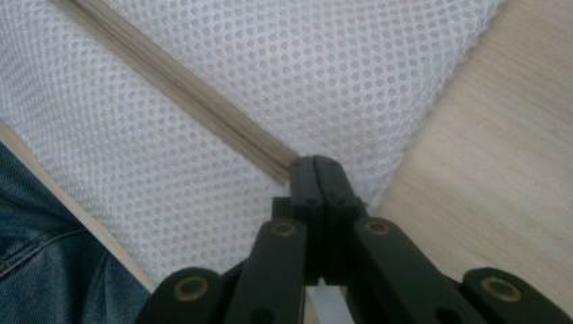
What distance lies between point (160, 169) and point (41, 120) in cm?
6.4

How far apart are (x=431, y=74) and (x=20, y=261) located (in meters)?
0.26

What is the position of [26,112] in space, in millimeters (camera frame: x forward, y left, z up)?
(134, 119, 23)

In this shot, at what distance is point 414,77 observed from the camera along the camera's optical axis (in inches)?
3.99

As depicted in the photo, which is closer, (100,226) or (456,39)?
(456,39)

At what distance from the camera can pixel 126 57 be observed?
12.4 centimetres

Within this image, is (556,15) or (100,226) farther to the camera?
(100,226)

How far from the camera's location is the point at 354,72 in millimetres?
105

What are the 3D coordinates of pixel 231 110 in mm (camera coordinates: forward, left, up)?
(115, 21, 21)

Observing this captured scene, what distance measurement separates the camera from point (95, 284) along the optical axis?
200 mm

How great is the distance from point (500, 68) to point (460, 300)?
0.284 ft

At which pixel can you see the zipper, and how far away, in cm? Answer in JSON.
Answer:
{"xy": [196, 101], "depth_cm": 11.7}

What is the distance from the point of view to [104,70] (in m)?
0.12

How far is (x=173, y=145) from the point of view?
11.5cm

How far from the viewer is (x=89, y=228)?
13.3 centimetres

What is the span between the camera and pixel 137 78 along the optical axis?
0.397ft

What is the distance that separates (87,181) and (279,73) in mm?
94
